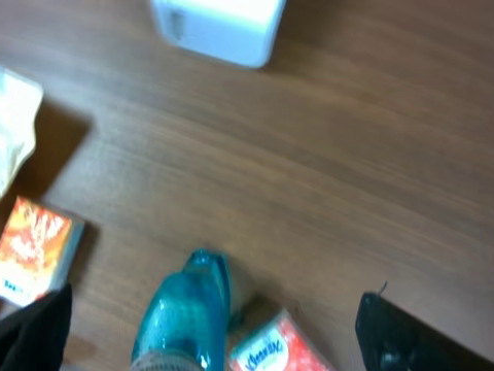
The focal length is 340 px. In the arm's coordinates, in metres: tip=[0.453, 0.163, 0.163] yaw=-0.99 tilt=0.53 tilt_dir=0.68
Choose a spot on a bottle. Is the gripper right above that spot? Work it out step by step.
Bottle: pixel (190, 315)
Where the gripper would land: (226, 249)
Offset right in the image ≈ -0.011 m
Offset up in the image ≈ -0.013 m
Image right, in the arm's axes = (cos(yaw), sin(yaw)) = (cos(-0.99), sin(-0.99)) = (0.549, -0.836)
Image up, in the arm's axes = (-sin(yaw), cos(yaw)) = (0.836, 0.549)
Move = offset right · image right + offset up · image up = -0.011 · (0.549, -0.836) + (-0.013) · (0.836, 0.549) = (-0.017, 0.002) m
New position = tip + move = (0.453, 0.163) + (-0.017, 0.002) = (0.436, 0.165) m
Length of the move = √((-0.017)² + 0.002²) = 0.017 m
Lined up (within 0.02 m)? 0.017 < 0.02, so yes
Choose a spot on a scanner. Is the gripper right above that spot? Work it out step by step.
Scanner: pixel (218, 25)
Where the gripper would land: (226, 249)
Offset right in the image ≈ -0.005 m
Offset up in the image ≈ 0.159 m
Image right, in the arm's axes = (cos(yaw), sin(yaw)) = (cos(-0.99), sin(-0.99)) = (0.549, -0.836)
Image up, in the arm's axes = (-sin(yaw), cos(yaw)) = (0.836, 0.549)
Move = offset right · image right + offset up · image up = -0.005 · (0.549, -0.836) + 0.159 · (0.836, 0.549) = (0.130, 0.091) m
New position = tip + move = (0.453, 0.163) + (0.130, 0.091) = (0.583, 0.254) m
Length of the move = √(0.130² + 0.091²) = 0.159 m
Lined up (within 0.02 m)? 0.159 ≥ 0.02, so no
